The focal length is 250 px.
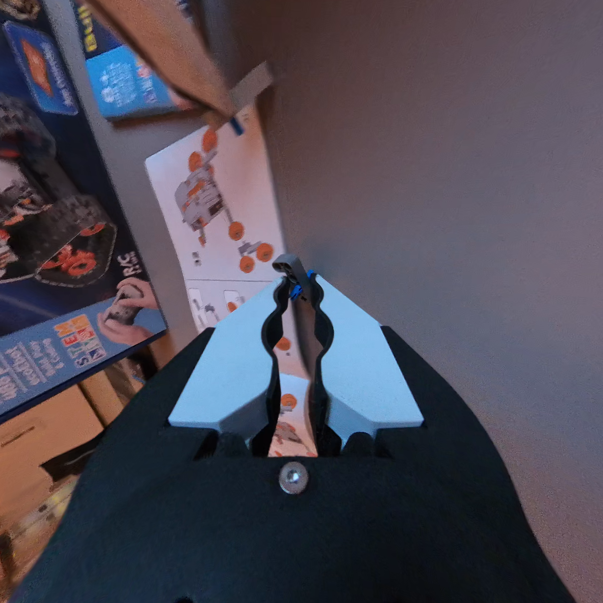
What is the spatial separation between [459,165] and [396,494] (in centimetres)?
11.3

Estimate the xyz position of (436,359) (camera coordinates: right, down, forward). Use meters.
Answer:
(0.072, 0.031, 0.136)

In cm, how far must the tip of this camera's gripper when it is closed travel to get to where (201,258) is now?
10.5

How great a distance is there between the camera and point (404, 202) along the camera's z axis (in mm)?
115

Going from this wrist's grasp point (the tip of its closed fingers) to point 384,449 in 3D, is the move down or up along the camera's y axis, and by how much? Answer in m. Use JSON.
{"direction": "down", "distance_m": 0.049}

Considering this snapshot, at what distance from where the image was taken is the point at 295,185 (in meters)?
0.141

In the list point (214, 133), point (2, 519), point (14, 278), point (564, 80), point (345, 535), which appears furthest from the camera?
point (2, 519)

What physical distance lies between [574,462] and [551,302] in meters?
0.083

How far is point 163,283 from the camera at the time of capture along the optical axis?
0.887ft

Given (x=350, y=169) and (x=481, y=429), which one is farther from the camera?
(x=350, y=169)

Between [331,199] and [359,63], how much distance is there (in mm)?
53

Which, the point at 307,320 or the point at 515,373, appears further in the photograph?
the point at 307,320

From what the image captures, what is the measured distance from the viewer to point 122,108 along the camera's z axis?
18.6 centimetres

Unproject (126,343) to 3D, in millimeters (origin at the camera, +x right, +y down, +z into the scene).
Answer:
(-188, 45, 273)

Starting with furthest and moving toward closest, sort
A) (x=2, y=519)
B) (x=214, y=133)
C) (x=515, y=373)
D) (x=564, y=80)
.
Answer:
(x=2, y=519) > (x=214, y=133) > (x=515, y=373) > (x=564, y=80)

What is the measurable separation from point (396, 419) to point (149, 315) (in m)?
0.300

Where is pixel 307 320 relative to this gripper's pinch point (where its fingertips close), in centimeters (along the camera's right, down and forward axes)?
(0.5, 2.8, 2.4)

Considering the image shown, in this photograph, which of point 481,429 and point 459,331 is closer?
point 481,429

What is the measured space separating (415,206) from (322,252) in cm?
5.4

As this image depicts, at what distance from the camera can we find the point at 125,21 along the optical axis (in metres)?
0.084

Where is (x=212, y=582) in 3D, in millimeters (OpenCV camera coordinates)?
(-14, 43, 38)

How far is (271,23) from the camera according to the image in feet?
0.380

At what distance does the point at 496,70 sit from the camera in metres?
0.084

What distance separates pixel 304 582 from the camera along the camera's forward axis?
3.8cm

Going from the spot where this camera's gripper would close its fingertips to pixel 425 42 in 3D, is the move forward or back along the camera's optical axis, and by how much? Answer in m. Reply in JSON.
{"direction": "back", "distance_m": 0.062}

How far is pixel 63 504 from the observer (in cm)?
467.5

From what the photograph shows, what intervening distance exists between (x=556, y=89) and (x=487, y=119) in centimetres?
1.8
